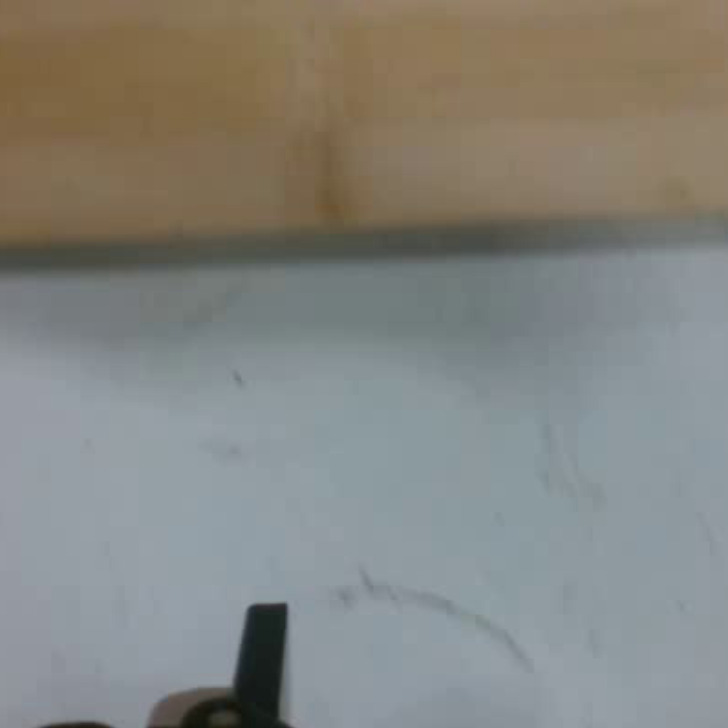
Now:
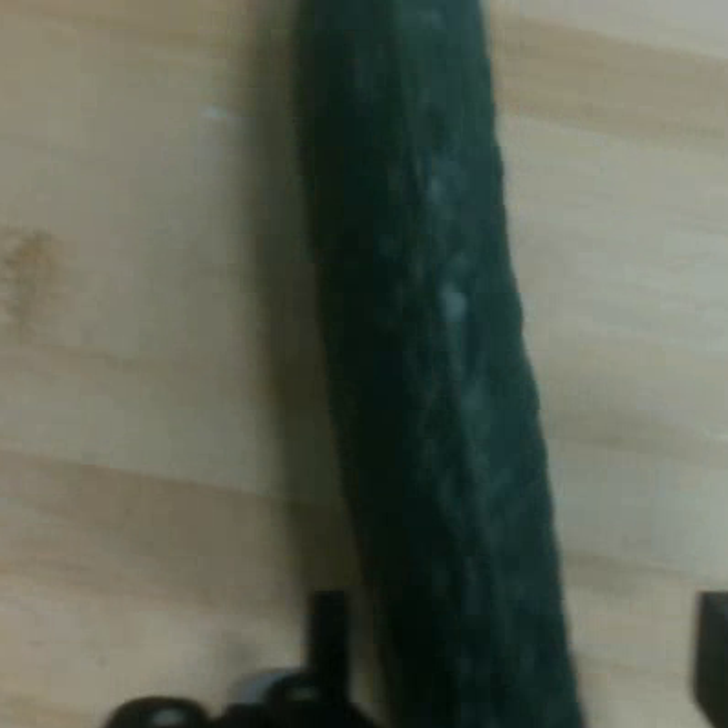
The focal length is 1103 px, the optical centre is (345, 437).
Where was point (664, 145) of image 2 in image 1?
out of view
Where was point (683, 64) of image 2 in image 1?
out of view
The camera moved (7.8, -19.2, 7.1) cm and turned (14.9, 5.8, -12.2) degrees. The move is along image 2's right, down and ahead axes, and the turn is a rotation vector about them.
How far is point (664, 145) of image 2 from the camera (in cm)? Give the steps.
Match in image 1: out of view, so can't triangulate
Depth by eye ≈ 23.3 cm
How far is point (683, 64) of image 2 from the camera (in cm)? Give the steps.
Match in image 1: out of view, so can't triangulate
Depth by eye ≈ 23.5 cm
